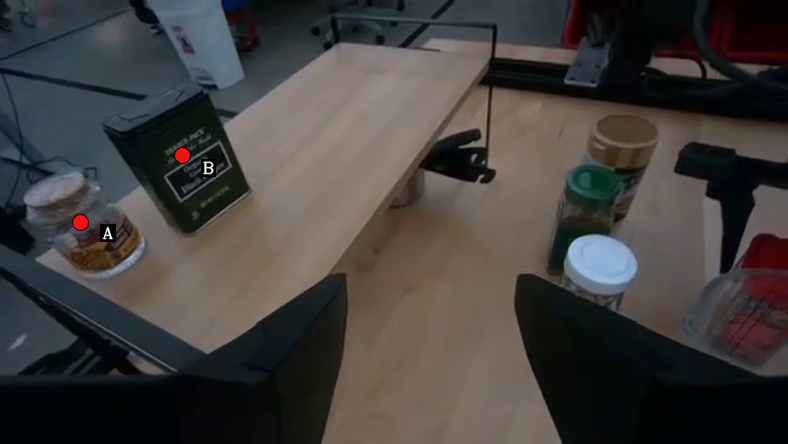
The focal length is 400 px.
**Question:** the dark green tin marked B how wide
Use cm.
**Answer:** ~6.1 cm.

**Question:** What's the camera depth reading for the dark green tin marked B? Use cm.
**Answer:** ~24.5 cm.

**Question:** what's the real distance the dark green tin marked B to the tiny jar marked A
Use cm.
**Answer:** ~6.9 cm.

